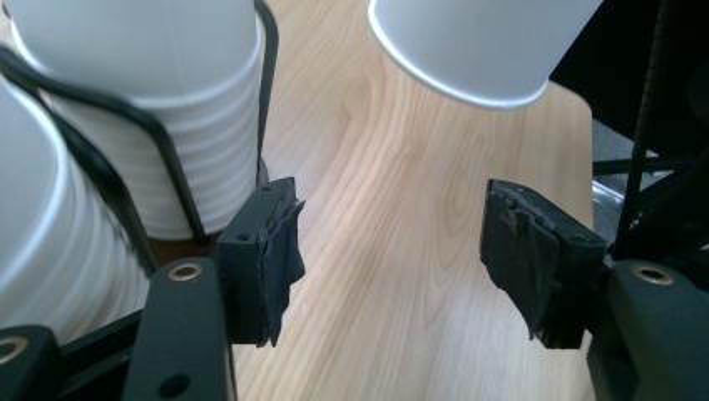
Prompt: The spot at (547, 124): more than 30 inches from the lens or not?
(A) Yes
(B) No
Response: B

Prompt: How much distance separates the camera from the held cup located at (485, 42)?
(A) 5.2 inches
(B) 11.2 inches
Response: A

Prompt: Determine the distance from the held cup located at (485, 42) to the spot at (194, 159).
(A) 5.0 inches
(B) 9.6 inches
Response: A

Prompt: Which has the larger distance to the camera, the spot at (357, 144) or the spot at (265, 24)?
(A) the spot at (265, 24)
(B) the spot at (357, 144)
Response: B

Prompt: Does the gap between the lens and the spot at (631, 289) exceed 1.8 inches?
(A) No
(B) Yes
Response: B

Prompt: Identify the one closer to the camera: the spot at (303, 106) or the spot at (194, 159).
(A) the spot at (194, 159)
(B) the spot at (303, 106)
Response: A

